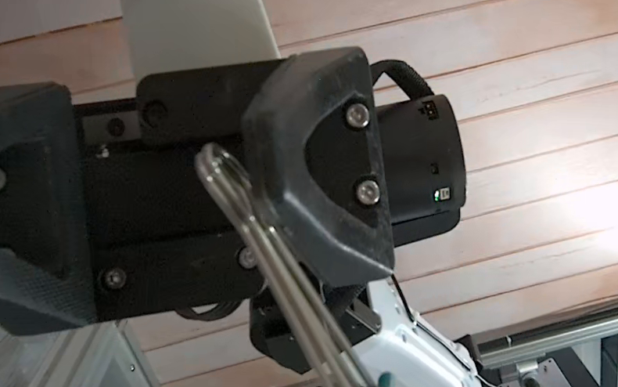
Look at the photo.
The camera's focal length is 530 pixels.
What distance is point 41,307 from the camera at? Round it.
~6 inches
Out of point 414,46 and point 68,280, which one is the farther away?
point 414,46
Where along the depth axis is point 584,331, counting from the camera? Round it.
~31 inches
